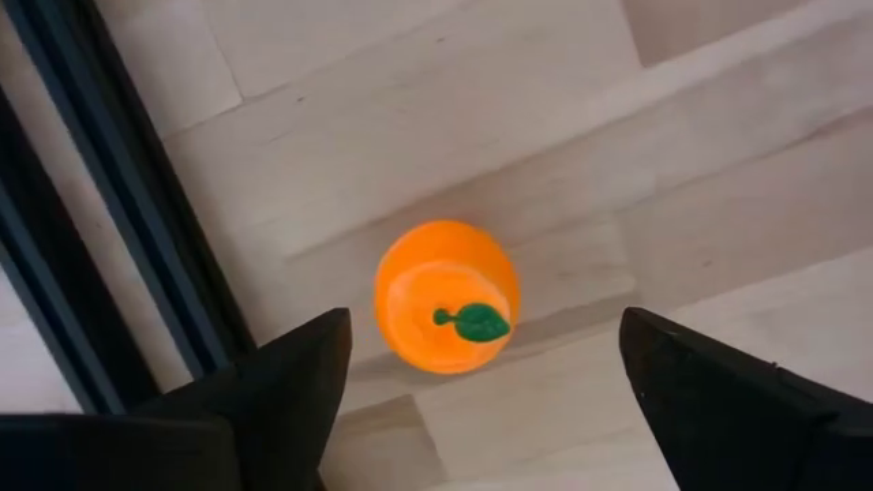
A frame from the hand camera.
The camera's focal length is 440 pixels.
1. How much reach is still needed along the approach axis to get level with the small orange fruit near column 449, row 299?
2.1 centimetres
